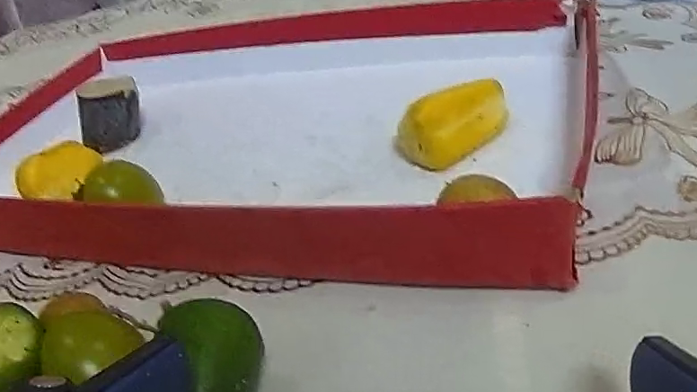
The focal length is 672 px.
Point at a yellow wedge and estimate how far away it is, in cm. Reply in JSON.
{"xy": [454, 122], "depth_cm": 26.8}
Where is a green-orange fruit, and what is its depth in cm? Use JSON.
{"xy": [89, 343], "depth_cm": 16.8}
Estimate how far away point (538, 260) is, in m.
0.197
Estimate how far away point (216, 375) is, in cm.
16.1
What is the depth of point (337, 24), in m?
0.374
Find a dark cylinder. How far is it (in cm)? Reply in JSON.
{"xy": [110, 115], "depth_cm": 32.6}
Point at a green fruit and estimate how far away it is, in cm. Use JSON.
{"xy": [123, 184], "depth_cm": 24.4}
